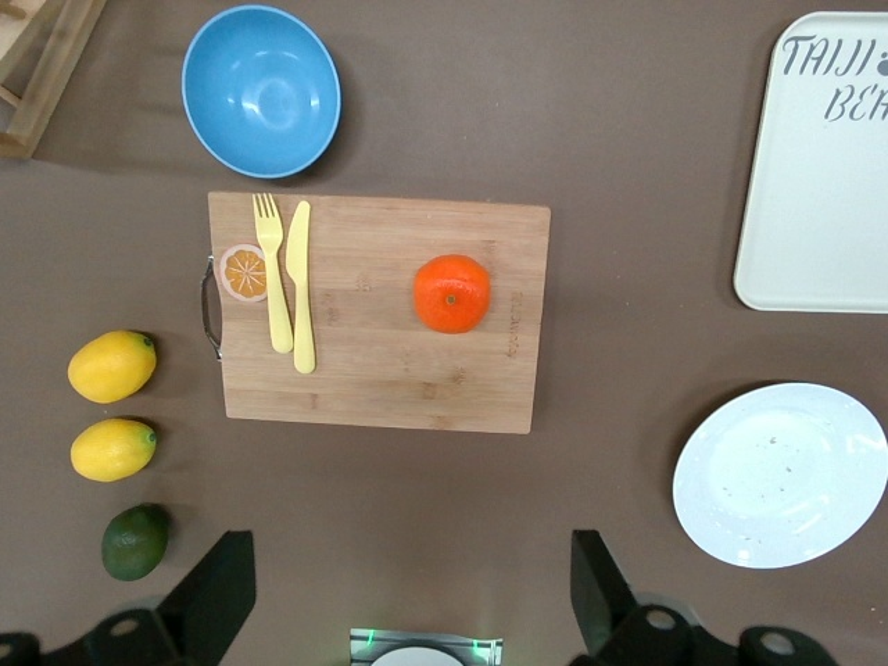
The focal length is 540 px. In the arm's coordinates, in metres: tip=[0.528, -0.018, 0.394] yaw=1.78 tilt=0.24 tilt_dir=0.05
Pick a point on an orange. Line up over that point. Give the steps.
Orange: at (451, 292)
Where the gripper would land: (450, 292)
Offset right in the image: about 0.001 m
Offset up in the image: about 0.001 m
Image right, in the arm's axes = (cos(yaw), sin(yaw)) = (cos(1.78), sin(1.78)) = (-0.208, 0.978)
Image up, in the arm's axes = (-sin(yaw), cos(yaw)) = (-0.978, -0.208)
Move = offset right * image right + offset up * image up = 0.001 * (-0.208, 0.978) + 0.001 * (-0.978, -0.208) = (-0.001, 0.001) m
Goal = tip + move = (0.528, -0.018) + (-0.001, 0.001) = (0.527, -0.017) m
Distance to move = sqrt((-0.001)^2 + 0.001^2) = 0.001 m
Lined up before moving (within 0.02 m)? 0.001 < 0.02, so yes
